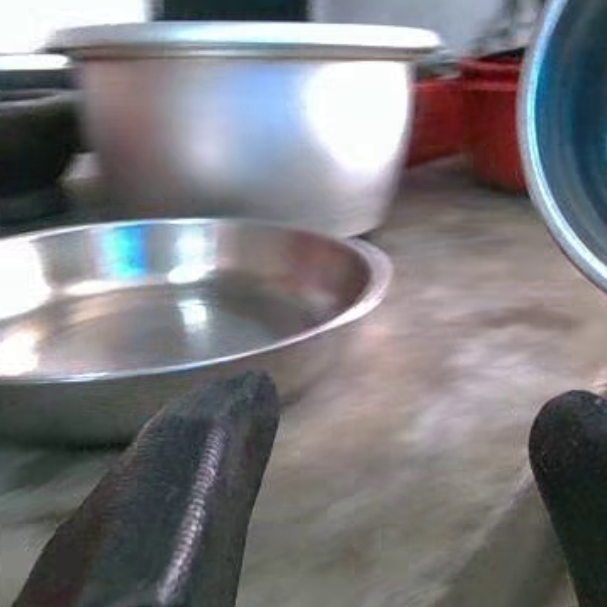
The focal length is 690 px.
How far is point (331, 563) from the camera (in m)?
0.16
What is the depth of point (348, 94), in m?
0.37
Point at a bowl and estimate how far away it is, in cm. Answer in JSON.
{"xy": [246, 121], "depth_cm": 36.5}
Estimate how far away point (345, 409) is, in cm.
23.3
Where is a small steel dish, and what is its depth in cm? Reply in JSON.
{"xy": [58, 334], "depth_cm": 27.7}
